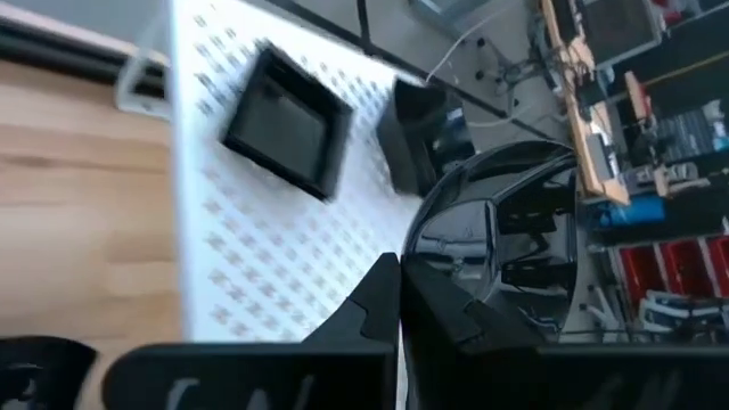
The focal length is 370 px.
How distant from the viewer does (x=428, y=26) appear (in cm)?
244.6

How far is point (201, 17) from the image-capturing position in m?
0.180

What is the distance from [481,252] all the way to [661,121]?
423.9 cm

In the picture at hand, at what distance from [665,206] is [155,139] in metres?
4.133

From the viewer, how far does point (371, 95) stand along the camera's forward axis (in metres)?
0.260

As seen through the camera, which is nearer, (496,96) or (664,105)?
(496,96)

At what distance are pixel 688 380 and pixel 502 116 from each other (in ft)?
10.422

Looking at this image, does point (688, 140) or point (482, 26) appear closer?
point (482, 26)

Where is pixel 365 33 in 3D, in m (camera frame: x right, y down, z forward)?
(-0.013, -0.913, 1.916)

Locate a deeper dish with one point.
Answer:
(416, 114)

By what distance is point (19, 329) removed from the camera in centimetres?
20.9

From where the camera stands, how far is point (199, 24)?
0.589ft

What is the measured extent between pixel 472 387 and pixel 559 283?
0.086m

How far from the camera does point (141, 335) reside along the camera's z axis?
249mm

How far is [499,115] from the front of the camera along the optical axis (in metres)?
2.888

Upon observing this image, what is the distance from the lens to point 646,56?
339.5 centimetres

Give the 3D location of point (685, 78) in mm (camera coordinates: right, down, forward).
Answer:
(2807, -1155, 3225)
